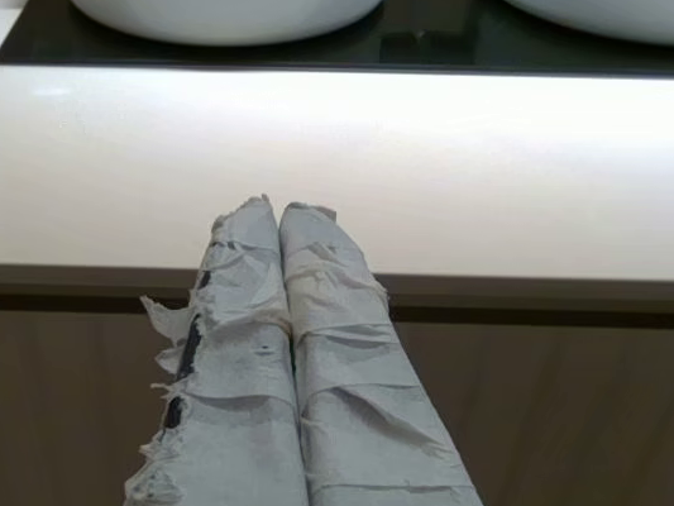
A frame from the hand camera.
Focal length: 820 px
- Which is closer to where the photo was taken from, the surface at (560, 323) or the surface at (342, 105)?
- The surface at (560, 323).
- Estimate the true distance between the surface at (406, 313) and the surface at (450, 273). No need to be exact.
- 0.04 meters.
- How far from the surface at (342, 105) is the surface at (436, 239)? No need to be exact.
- 0.18 meters.
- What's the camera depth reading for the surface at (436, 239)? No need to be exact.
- 0.53 meters.
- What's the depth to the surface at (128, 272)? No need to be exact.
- 0.48 meters.
